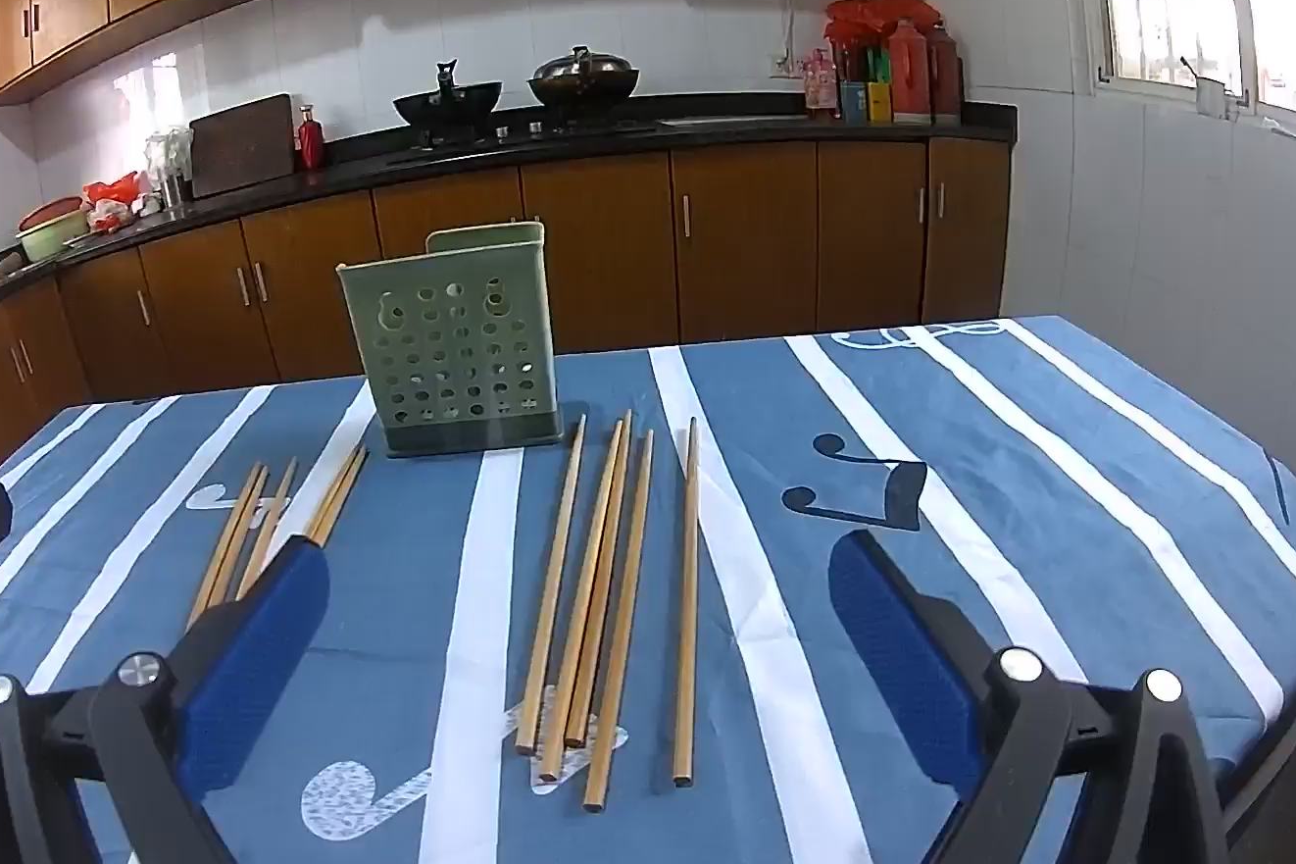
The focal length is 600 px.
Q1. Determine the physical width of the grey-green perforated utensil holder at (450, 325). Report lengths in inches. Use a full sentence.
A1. The real width of the grey-green perforated utensil holder at (450, 325) is roughly 4.9 in.

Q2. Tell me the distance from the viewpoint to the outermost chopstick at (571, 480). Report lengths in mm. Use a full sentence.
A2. Looking through the camera, the outermost chopstick at (571, 480) is about 362 mm away.

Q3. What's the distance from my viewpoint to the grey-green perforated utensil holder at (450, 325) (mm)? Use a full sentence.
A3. From the lens, the grey-green perforated utensil holder at (450, 325) is about 371 mm away.

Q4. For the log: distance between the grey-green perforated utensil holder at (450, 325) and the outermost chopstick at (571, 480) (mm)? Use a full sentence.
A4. A string stretched from the grey-green perforated utensil holder at (450, 325) to the outermost chopstick at (571, 480) would measure 122 mm.

